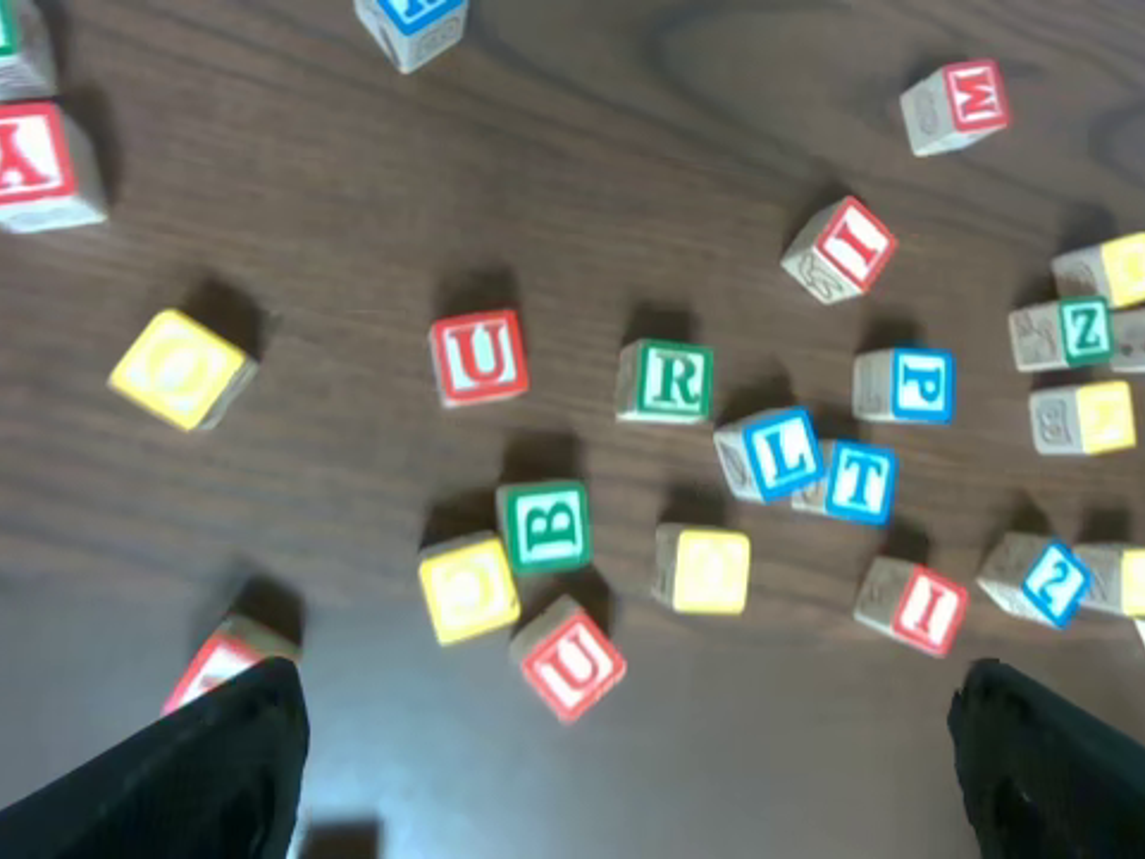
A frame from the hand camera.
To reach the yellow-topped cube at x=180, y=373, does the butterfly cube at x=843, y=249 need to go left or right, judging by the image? left
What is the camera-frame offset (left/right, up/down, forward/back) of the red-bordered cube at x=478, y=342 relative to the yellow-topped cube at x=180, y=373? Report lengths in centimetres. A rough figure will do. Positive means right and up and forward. +9, +1, +3
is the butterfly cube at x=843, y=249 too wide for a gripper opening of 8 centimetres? no
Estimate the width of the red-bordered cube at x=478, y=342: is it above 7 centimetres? no
